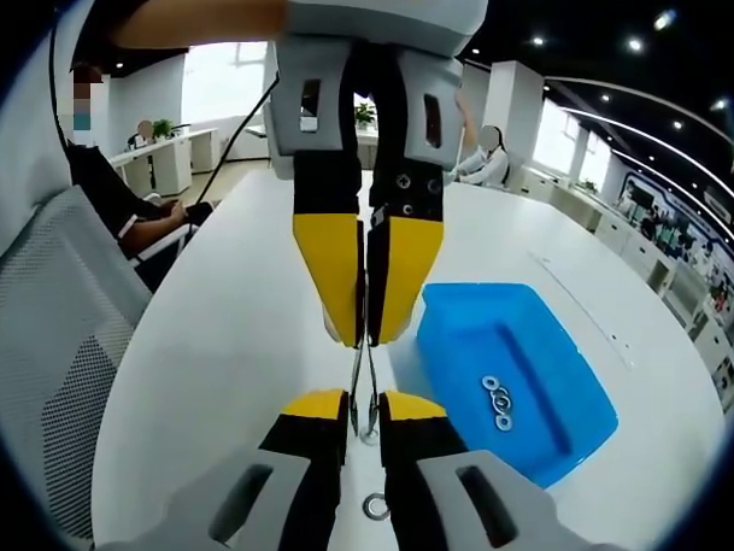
Can you tell how far point <383, 356> is from the camera?
(A) 7.8 in (B) 4.5 in
A

Okay, point <465, 276> versus point <217, 159>: which one's closer to the camera?
(A) point <465, 276> (B) point <217, 159>
A

Give me the depth of point <575, 232>.
(A) 25.1 in (B) 126.6 in (C) 43.0 in (D) 73.8 in
A

Which is at less depth: point <224, 422> or point <509, 129>?
(A) point <224, 422> (B) point <509, 129>
A

camera to point <219, 223> distance pls
(A) 13.8 in (B) 19.8 in
A

